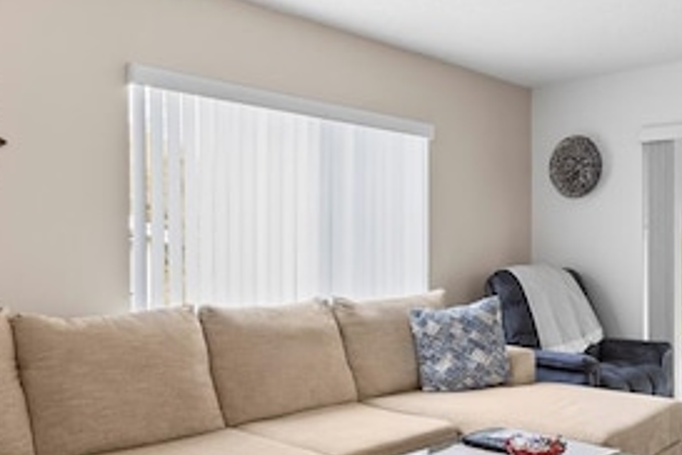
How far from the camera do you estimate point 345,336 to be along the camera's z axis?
3.64 m

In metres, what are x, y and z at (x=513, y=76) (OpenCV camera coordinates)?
(1.24, -1.07, 5.05)

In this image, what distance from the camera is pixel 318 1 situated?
147 inches

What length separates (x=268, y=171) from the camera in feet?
12.8

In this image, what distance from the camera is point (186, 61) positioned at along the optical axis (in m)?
3.62

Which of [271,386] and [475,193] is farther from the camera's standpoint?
[475,193]

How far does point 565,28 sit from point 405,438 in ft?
8.06

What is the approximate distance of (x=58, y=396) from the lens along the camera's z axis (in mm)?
2749

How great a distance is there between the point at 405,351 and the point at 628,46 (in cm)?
230

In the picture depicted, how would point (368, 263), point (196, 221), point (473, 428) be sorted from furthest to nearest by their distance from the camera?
1. point (368, 263)
2. point (196, 221)
3. point (473, 428)

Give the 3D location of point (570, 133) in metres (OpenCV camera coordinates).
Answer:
(1.70, -0.69, 5.14)

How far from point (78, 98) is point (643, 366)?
3314 mm

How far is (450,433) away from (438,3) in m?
2.10

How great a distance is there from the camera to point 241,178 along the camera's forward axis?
12.4ft

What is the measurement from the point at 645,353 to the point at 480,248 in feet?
4.39

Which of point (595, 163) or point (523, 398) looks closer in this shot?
point (523, 398)

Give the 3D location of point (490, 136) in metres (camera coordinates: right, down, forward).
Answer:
(1.09, -0.65, 5.09)

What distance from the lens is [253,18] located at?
3858 millimetres

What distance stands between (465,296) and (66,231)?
8.53ft

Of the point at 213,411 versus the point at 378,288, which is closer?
the point at 213,411

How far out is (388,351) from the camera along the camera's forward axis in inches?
145

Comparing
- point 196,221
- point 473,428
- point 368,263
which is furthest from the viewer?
point 368,263

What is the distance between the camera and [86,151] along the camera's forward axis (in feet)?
10.9
